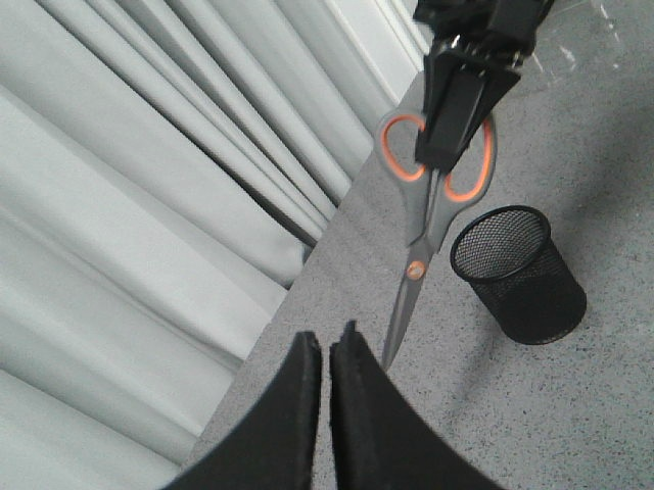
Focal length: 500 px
Q1. Camera distance of point 616,216? No need to be exact.
A1. 51 cm

Q2. Camera distance of point 115,245? No need to be exact.
A2. 60 cm

Q3. Camera distance of point 391,230? No need to be exact.
A3. 74 cm

Q4. Camera distance of point 55,286? No need to be exact.
A4. 56 cm

Q5. Camera distance of point 494,31? No need to be exact.
A5. 27 cm

